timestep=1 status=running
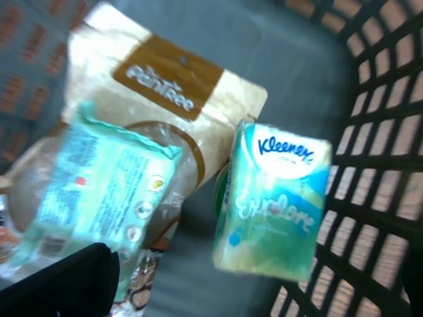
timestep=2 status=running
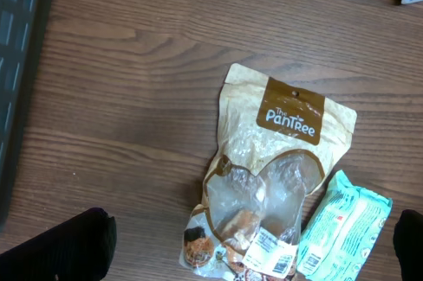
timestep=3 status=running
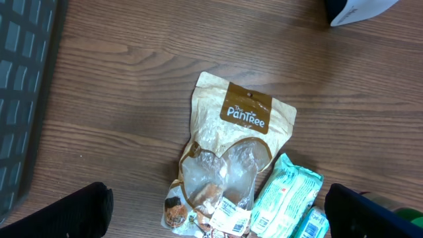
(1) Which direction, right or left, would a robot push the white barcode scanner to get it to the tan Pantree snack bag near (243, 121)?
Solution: Left.
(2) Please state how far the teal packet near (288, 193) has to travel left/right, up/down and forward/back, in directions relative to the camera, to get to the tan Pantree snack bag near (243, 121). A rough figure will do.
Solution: Left 7 cm, up 10 cm, back 2 cm.
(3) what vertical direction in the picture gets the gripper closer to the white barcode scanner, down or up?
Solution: Up.
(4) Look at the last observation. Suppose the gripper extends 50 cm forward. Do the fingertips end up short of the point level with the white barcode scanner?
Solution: No.
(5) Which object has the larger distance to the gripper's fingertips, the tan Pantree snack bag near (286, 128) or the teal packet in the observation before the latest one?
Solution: The teal packet.
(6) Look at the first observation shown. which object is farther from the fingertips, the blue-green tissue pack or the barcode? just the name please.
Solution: The barcode.
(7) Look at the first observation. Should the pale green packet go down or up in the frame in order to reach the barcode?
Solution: Down.
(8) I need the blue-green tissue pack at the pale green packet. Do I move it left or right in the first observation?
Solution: Left.
